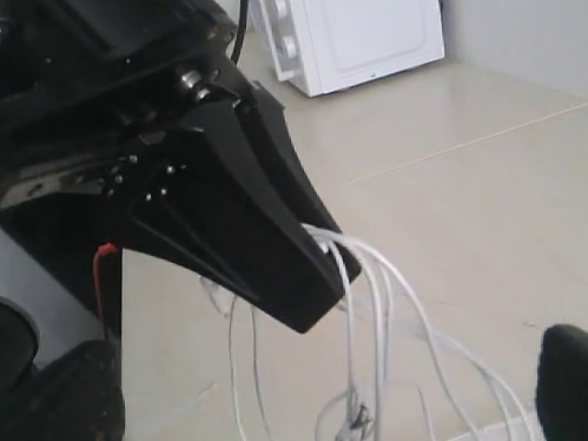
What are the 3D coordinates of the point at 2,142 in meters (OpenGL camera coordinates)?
(-0.073, 0.020, -0.151)

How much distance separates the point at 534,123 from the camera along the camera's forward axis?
86.0 centimetres

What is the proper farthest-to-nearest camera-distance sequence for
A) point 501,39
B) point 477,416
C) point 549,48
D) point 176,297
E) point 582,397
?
point 501,39 → point 549,48 → point 176,297 → point 477,416 → point 582,397

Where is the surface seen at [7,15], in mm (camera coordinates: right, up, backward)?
(-84, 60, -175)

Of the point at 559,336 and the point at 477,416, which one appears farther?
the point at 477,416

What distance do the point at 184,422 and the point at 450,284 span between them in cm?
28.1

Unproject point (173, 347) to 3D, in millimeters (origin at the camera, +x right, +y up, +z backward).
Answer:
(-119, -126, -587)

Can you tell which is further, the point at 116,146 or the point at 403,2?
the point at 403,2

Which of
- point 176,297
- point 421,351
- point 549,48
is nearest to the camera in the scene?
point 421,351

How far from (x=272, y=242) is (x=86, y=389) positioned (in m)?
0.084

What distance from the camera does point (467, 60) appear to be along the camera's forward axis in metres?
1.184

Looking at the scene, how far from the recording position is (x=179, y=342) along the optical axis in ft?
1.945

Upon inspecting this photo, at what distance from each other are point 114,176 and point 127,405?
40.0 cm

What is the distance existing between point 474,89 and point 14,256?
96.9 cm

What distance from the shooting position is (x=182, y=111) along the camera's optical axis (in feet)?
0.610

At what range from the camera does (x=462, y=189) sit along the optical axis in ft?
2.414

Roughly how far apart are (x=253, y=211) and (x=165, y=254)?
35 millimetres

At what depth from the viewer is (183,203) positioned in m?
0.186

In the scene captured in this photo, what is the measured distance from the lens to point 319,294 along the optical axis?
0.184 metres

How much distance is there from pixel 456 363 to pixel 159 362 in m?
0.281

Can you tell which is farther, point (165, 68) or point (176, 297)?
point (176, 297)

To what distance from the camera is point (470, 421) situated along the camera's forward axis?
424mm

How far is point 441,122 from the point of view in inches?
37.08
